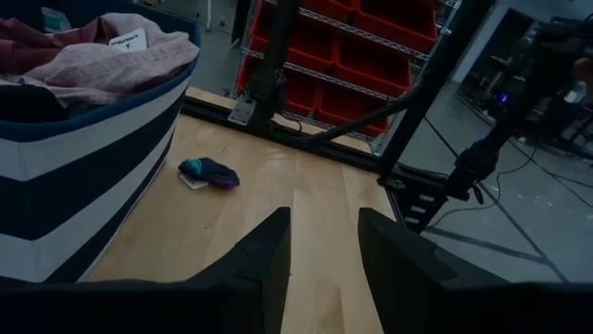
pointing at the pink garment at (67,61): required horizontal and vertical move
23.3 cm left, 5.6 cm up
How far apart sideways are the gripper tips and the white tag at (131,42), and in what direction?
20.7 cm left
What's the range from the camera to the pink garment?
28.4 cm
In the eye-in-hand camera, how far vertically is the white tag at (131,42) from the gripper's approach line?
7.7 cm up
Estimate the distance from the camera to the white tag at (131,42).
34.7 cm
